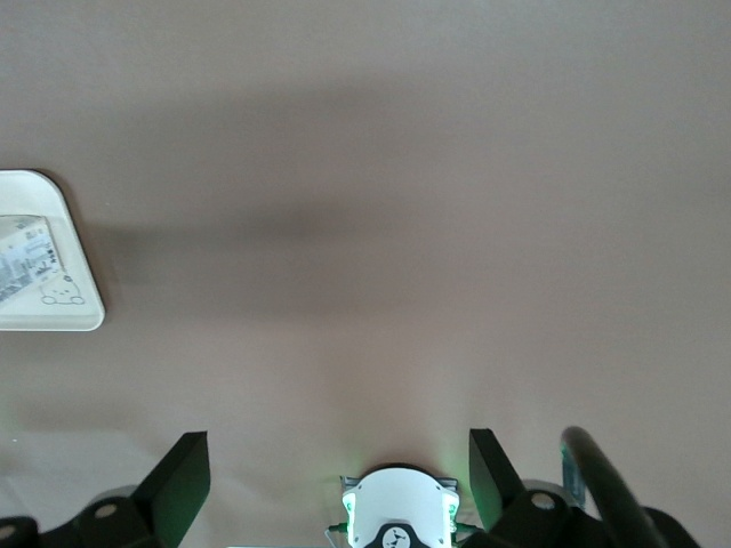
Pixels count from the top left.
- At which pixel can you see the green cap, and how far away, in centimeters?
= no green cap in view
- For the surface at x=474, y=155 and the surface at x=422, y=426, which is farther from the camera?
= surface at x=422, y=426
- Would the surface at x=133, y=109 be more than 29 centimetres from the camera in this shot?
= yes
